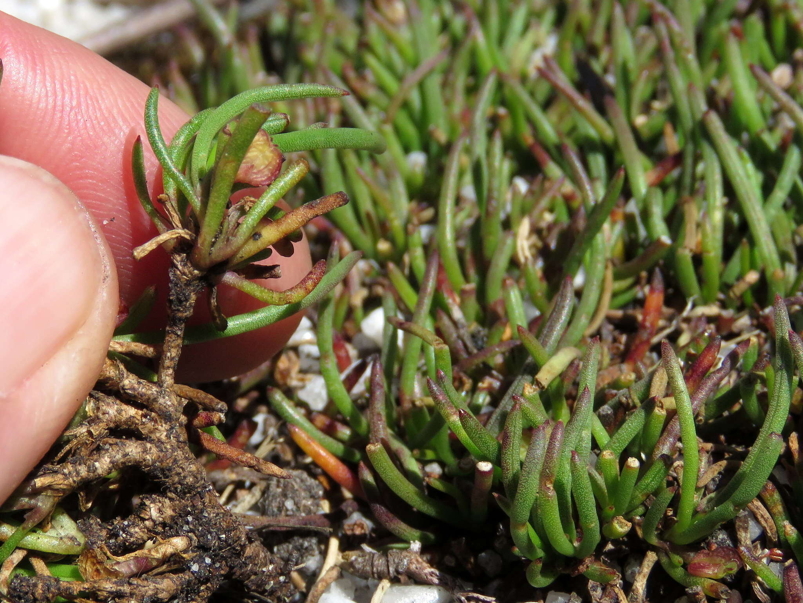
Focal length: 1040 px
Work out how far the plucked plant sprig at column 248, row 219 is from the red-tinged leaf at column 648, row 320. In inches, please. Leave out the unit.
1.4
From where this photo was taken, how far away is the red-tinged leaf at column 648, row 320? In inches, please. Leave out the unit.
3.3
How far away from the viewer does the plucked plant sprig at column 248, row 219 sit? In inches, please. Leave out the unit.
2.5
Can you tell how far the point at column 84, row 133 is from the camera? In inches, please. Leave out the unit.
3.0
Which is closer to where the photo was taken from, the point at column 562, row 113 or the point at column 26, row 130?
point at column 26, row 130
